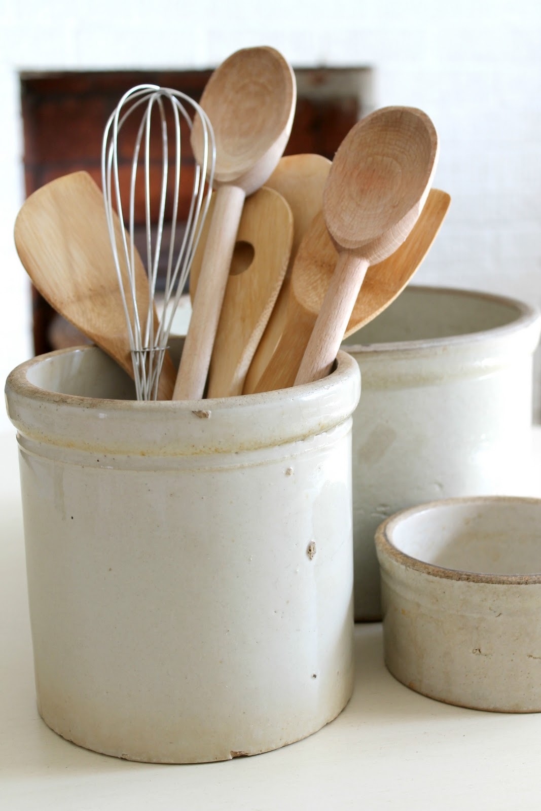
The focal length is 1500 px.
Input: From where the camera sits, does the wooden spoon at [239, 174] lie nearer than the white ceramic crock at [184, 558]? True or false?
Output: false
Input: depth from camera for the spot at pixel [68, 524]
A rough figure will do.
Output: about 67 cm
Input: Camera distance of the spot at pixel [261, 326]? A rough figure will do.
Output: about 76 cm
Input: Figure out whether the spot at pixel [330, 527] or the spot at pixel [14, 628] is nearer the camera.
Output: the spot at pixel [330, 527]
